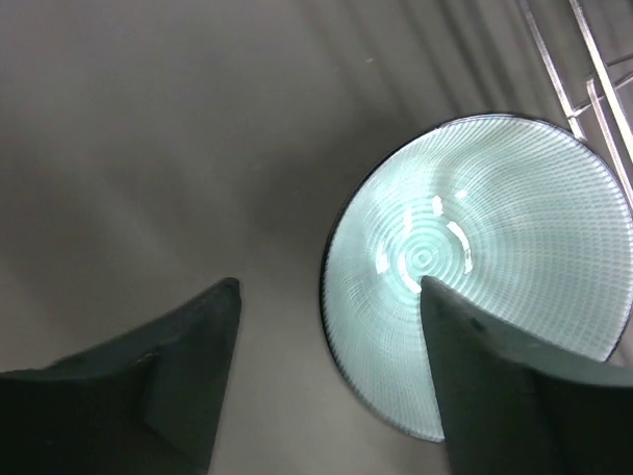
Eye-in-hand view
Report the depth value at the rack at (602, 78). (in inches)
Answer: The depth is 7.1 inches.
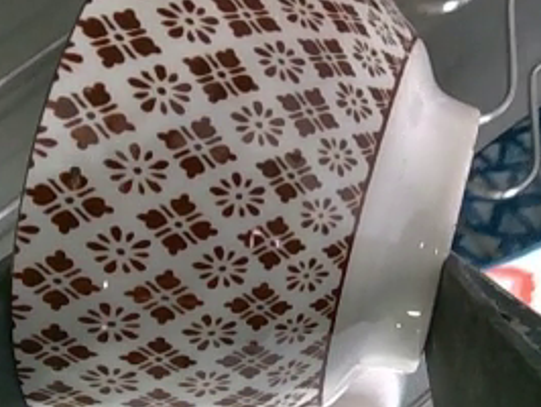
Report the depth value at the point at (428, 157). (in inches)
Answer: The depth is 5.2 inches.
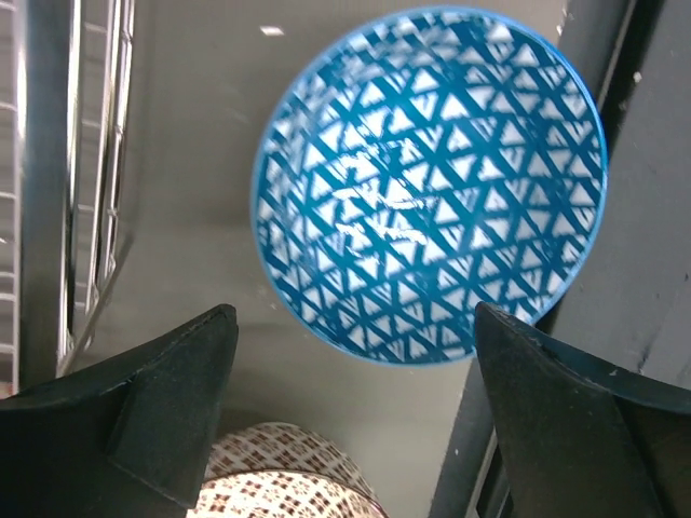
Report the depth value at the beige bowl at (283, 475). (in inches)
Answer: The depth is 6.4 inches.
